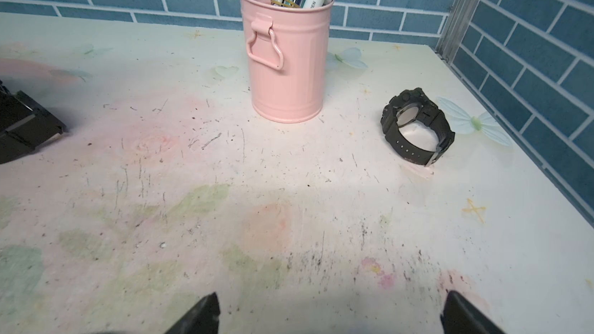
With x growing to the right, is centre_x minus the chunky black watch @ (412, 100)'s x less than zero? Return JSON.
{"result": "yes"}

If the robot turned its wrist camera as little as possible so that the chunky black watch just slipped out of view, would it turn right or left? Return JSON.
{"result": "left"}

